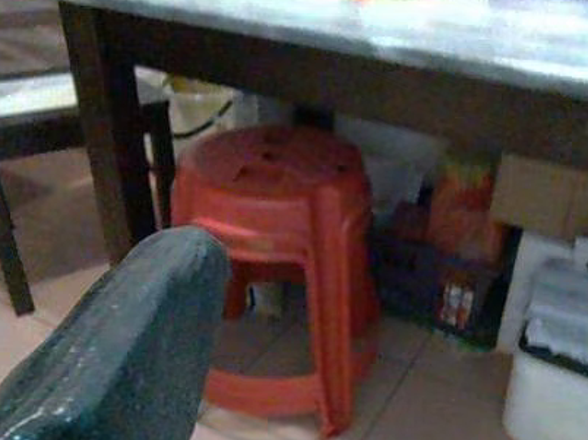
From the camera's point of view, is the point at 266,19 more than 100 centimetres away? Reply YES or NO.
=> NO
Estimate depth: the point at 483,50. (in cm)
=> 52.9 centimetres
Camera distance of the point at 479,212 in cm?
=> 111.9 centimetres
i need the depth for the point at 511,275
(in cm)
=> 114.0 centimetres
